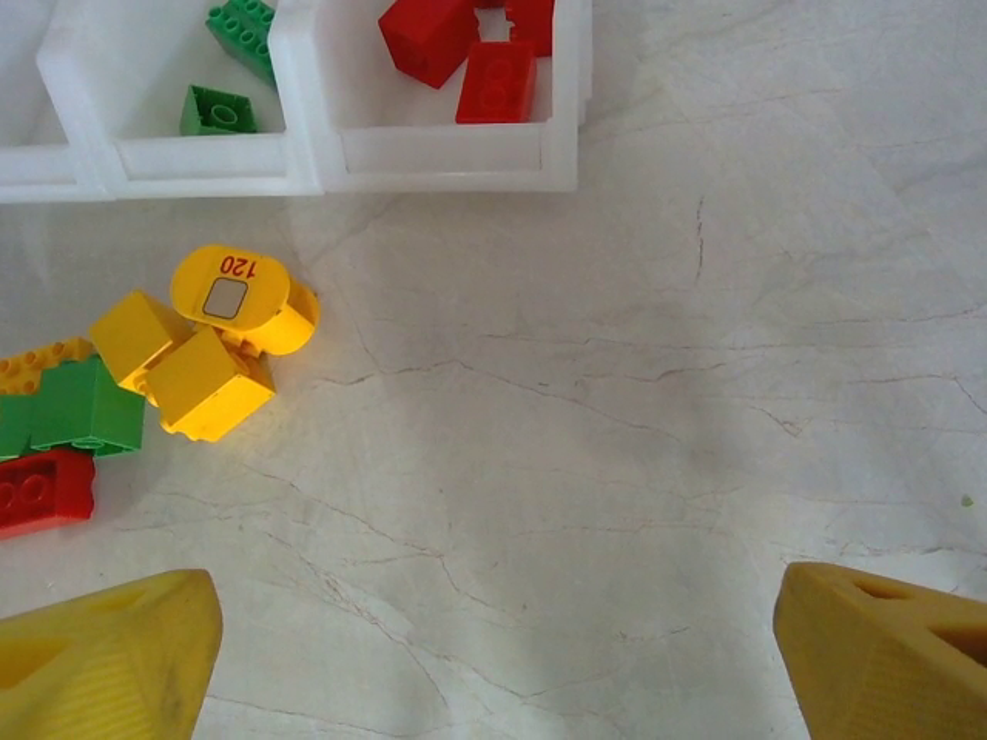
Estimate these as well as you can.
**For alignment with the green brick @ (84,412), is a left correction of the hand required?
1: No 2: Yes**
2: Yes

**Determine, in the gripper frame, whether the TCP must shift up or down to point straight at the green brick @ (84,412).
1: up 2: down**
2: down

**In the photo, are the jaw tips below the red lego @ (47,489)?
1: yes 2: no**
1: yes

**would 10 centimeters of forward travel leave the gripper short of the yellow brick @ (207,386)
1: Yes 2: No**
1: Yes

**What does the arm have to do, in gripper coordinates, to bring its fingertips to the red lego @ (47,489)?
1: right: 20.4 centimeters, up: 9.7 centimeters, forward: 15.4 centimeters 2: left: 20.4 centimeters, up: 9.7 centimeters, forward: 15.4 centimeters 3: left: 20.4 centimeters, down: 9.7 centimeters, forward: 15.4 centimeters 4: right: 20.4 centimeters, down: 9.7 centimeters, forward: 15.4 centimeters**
3: left: 20.4 centimeters, down: 9.7 centimeters, forward: 15.4 centimeters

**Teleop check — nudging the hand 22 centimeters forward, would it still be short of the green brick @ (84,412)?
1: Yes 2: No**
2: No

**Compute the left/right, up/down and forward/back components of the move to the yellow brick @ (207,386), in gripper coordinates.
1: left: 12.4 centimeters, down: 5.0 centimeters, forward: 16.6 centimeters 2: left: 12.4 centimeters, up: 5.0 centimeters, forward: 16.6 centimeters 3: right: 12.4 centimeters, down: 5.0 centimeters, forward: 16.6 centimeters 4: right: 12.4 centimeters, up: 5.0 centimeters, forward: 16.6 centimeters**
1: left: 12.4 centimeters, down: 5.0 centimeters, forward: 16.6 centimeters

